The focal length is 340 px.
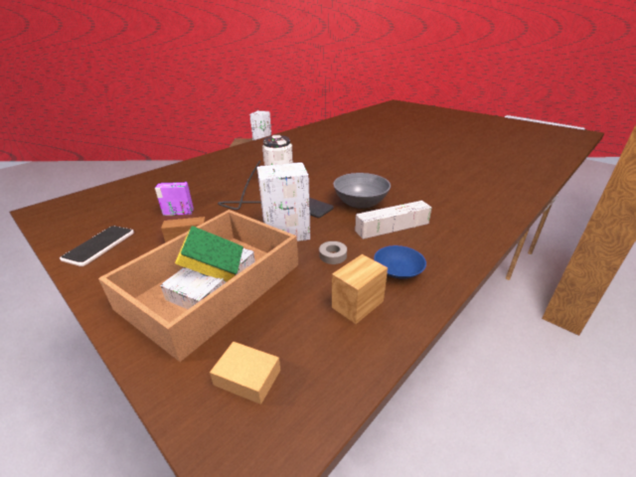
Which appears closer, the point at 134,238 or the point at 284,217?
the point at 284,217

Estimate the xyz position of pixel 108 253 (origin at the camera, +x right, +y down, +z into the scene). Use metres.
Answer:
(-0.478, 0.035, 0.785)

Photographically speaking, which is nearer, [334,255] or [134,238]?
[334,255]

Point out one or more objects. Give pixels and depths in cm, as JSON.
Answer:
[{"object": "box", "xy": [174, 199], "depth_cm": 90.8}, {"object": "sponge", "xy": [210, 254], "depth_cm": 62.2}]

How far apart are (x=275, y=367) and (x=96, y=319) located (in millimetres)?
356

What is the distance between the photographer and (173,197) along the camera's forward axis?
0.905 m

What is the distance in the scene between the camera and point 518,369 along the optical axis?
5.246 ft

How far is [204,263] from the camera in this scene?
0.613 metres

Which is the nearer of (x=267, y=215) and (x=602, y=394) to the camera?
(x=267, y=215)

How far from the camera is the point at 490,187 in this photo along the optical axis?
3.460ft

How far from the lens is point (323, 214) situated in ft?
3.002

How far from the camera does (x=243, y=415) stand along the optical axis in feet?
1.523

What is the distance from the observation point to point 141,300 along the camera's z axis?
651mm

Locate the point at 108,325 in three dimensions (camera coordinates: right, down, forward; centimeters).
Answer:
(-36.8, 15.3, 60.3)

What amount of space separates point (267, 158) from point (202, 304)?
1.957ft

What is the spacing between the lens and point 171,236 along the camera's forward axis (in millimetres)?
800

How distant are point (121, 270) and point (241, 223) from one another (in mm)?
259

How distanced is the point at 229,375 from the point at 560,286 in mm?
1821
